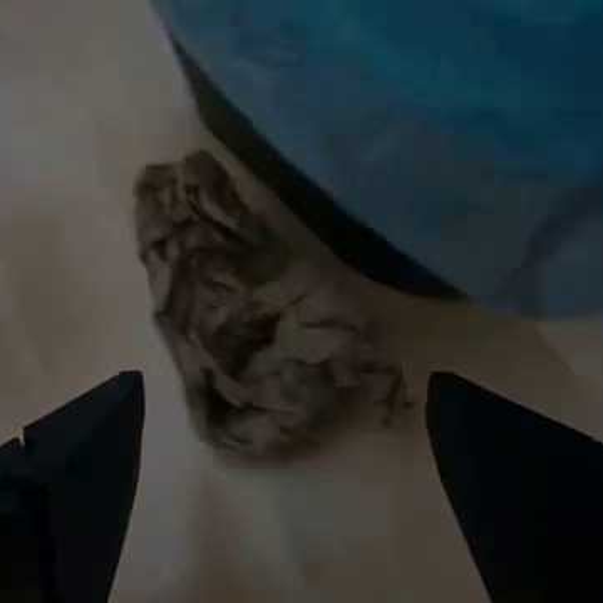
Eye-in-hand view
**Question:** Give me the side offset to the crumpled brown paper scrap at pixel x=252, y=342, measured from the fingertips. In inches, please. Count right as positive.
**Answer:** -0.2

